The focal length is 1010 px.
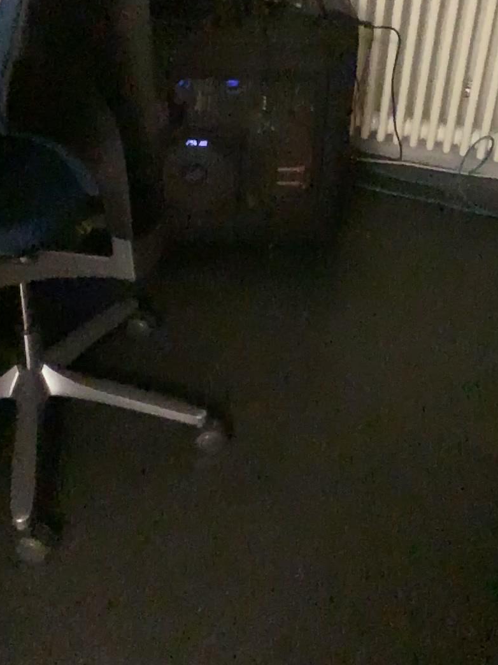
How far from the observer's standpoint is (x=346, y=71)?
2327 millimetres

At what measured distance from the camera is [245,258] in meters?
2.52

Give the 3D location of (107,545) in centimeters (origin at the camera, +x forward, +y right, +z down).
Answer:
(177, -24, 37)

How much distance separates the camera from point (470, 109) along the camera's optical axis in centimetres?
272

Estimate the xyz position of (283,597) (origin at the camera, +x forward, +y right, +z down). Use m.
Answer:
(1.69, 0.06, 0.44)

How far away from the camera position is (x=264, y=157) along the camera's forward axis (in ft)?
8.07

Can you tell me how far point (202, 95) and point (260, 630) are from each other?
126 cm

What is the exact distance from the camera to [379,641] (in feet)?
5.35

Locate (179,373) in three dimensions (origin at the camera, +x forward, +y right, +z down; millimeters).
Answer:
(2138, -147, 85)

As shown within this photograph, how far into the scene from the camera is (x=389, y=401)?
2101mm

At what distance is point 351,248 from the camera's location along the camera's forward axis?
2.58 metres

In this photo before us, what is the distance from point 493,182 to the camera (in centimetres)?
283

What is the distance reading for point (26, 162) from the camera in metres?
1.75

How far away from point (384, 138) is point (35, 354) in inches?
50.5
